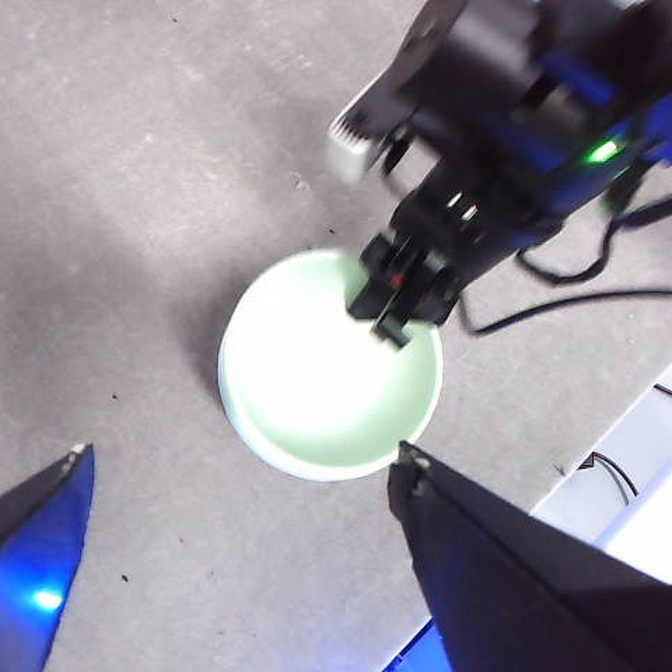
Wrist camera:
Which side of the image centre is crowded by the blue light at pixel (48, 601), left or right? Left.
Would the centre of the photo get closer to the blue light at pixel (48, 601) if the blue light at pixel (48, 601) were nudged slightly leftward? No.
